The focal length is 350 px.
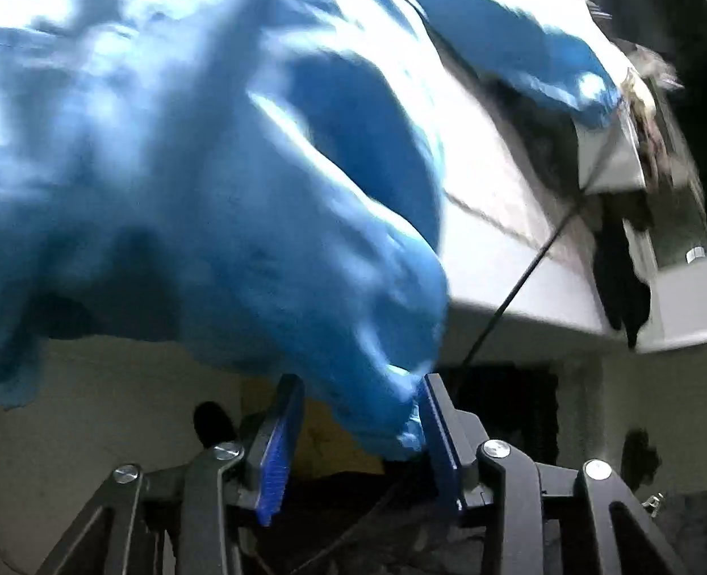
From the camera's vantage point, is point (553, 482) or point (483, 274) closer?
point (553, 482)

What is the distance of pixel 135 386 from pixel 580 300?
2.785 ft

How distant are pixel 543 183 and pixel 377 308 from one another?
1.096 ft

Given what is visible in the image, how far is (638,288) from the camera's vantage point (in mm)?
442

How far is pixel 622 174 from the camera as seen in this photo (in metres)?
0.321

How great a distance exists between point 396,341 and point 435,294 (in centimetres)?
1.8

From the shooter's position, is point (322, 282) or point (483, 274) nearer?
point (322, 282)

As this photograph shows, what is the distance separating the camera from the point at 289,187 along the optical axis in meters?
0.080

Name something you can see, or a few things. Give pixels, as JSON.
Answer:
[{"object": "thin black cable", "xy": [526, 276]}, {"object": "blue garment", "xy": [167, 160]}]

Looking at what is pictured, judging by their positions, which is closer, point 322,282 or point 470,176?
point 322,282

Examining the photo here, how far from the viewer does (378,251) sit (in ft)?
0.296

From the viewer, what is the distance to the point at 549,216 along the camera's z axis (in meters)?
0.316

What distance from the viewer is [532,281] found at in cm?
25.7

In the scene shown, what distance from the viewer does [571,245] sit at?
1.125 feet

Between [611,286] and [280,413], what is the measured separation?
49.6cm

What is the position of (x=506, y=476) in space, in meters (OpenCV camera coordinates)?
(0.032, 0.040, 0.061)

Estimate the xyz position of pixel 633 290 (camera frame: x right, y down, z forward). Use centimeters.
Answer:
(45.3, 0.4, 43.2)

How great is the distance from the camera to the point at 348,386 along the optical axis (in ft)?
0.307
